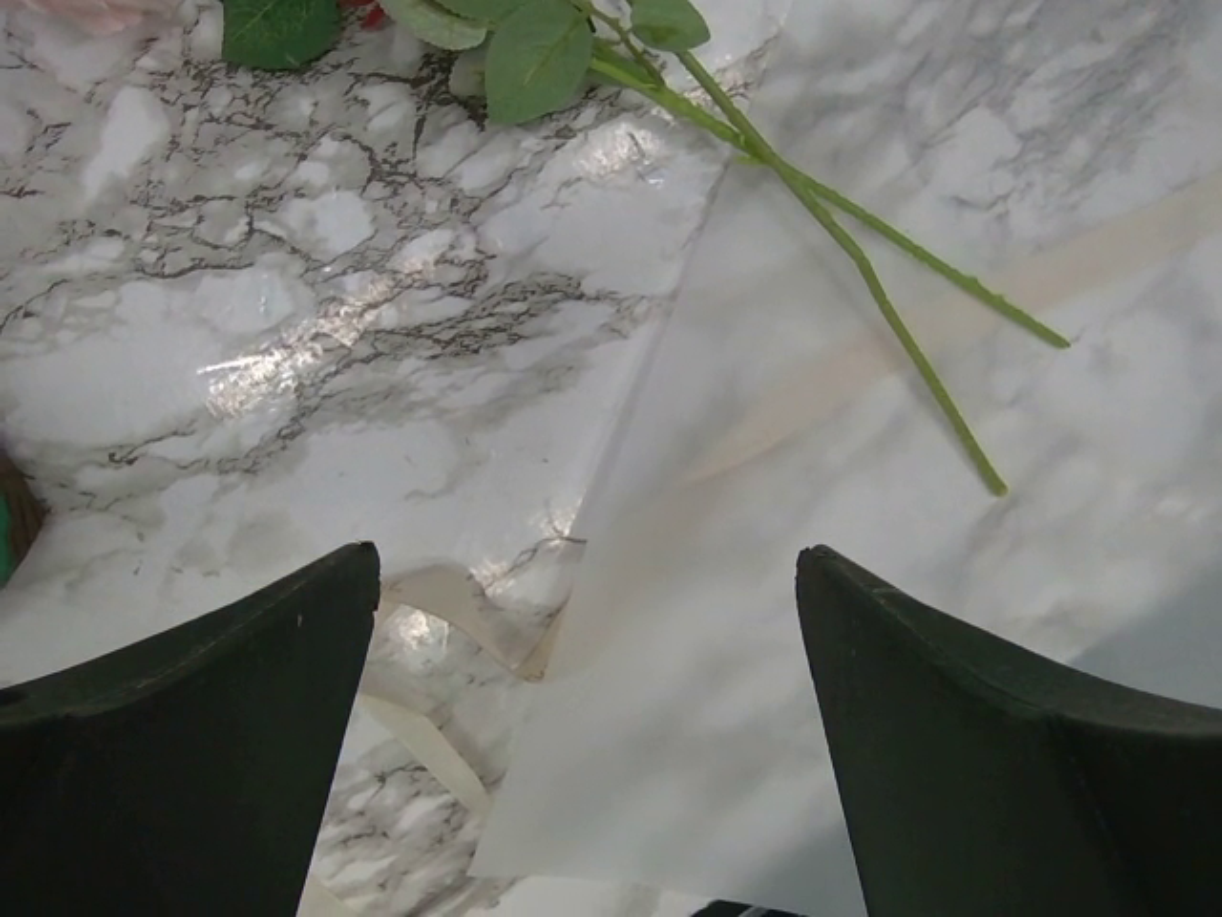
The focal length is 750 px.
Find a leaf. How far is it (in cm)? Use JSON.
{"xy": [541, 48], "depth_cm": 23.8}
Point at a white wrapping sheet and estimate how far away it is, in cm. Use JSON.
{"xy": [783, 430], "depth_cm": 32.8}
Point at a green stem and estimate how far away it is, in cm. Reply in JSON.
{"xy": [739, 123], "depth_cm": 29.1}
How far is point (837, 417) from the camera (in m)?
0.33
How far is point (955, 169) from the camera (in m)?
0.32
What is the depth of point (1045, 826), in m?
0.07
